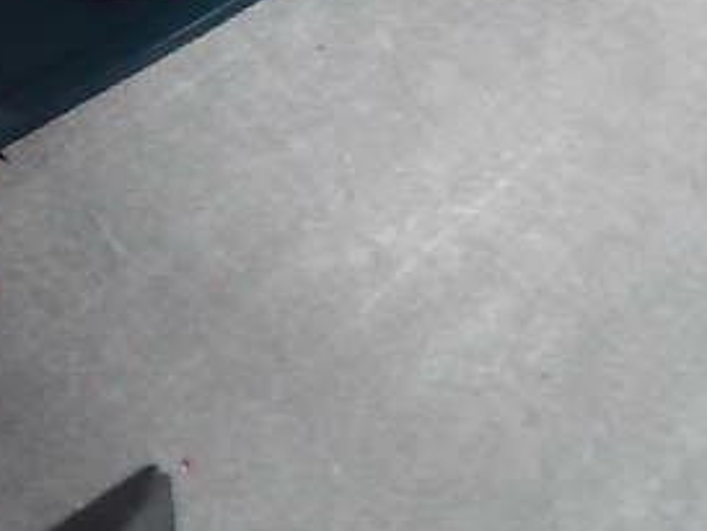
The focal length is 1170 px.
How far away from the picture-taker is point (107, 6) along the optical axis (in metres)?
0.41

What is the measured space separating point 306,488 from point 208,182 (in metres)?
0.10

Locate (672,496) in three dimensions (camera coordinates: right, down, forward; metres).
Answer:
(0.108, 0.079, 0.396)

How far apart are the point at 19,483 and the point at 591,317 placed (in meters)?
0.20

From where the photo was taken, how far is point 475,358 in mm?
394

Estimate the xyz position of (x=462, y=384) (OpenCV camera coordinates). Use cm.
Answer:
(3.6, 3.9, 38.9)

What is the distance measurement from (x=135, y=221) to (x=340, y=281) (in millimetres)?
68

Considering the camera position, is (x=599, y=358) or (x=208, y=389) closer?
(x=208, y=389)

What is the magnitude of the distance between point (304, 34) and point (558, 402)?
0.16m

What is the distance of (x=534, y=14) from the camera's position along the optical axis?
472 mm

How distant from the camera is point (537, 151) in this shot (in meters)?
0.44

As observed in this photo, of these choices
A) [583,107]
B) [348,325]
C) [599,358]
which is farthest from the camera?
[583,107]

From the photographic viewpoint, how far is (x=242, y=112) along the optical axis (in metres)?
0.41

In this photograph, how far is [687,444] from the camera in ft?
1.33

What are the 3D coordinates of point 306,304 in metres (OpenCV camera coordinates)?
(-0.015, 0.012, 0.384)

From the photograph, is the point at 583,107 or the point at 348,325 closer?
the point at 348,325

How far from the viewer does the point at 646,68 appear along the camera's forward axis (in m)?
0.48

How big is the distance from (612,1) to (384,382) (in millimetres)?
211

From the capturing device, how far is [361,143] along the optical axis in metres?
0.42

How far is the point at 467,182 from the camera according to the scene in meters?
0.42

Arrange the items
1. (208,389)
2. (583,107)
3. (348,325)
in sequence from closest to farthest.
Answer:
(208,389) < (348,325) < (583,107)

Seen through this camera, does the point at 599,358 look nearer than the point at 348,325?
No

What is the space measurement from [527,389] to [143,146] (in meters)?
0.15
